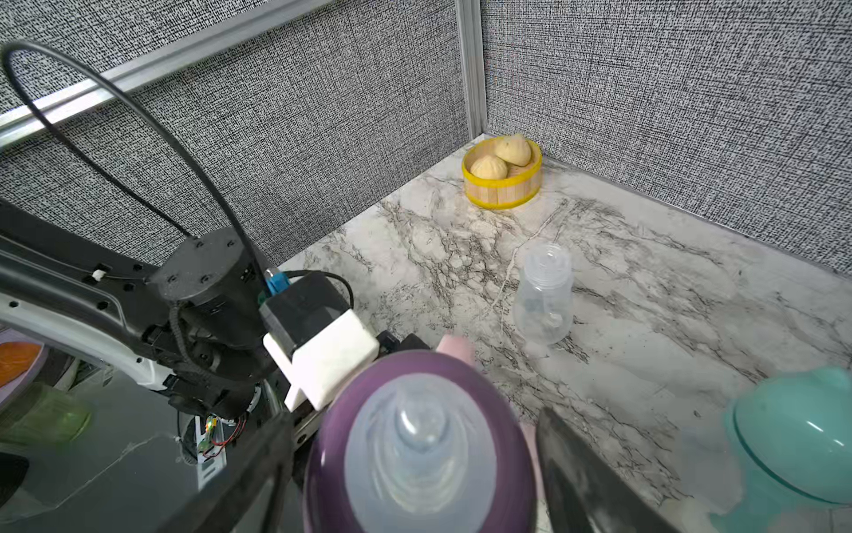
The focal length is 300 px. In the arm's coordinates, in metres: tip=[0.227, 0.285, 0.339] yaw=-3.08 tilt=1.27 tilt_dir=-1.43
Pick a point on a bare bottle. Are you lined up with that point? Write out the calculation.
Bare bottle: pixel (545, 295)
Spot straight below the gripper: below the picture
Gap right in the picture ≈ 0.106 m
Gap up in the picture ≈ 0.191 m
Picture right, in the arm's axes = (cos(yaw), sin(yaw)) = (cos(-3.08), sin(-3.08)) = (-0.998, -0.062)
Picture up, in the arm's axes = (-sin(yaw), cos(yaw)) = (0.062, -0.998)
Move = gap right * picture right + gap up * picture up = 0.106 * (-0.998, -0.062) + 0.191 * (0.062, -0.998) = (-0.094, -0.197) m
Target = tip + move = (0.227, 0.285) + (-0.094, -0.197) = (0.133, 0.088) m
Length of the move = sqrt((-0.094)^2 + (-0.197)^2) = 0.218 m
Lined up (within 0.02 m)? 0.218 >= 0.02, so no
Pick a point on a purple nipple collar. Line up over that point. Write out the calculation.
Purple nipple collar: pixel (336, 416)
Spot straight below the gripper: below the picture
Gap right in the picture ≈ -0.022 m
Gap up in the picture ≈ 0.000 m
Picture right, in the arm's axes = (cos(yaw), sin(yaw)) = (cos(-3.08), sin(-3.08)) = (-0.998, -0.062)
Picture up, in the arm's axes = (-sin(yaw), cos(yaw)) = (0.062, -0.998)
Move = gap right * picture right + gap up * picture up = -0.022 * (-0.998, -0.062) + 0.000 * (0.062, -0.998) = (0.022, 0.001) m
Target = tip + move = (0.227, 0.285) + (0.022, 0.001) = (0.249, 0.286) m
Length of the move = sqrt(0.022^2 + 0.001^2) = 0.022 m
Lined up already (within 0.02 m)? 0.022 >= 0.02, so no
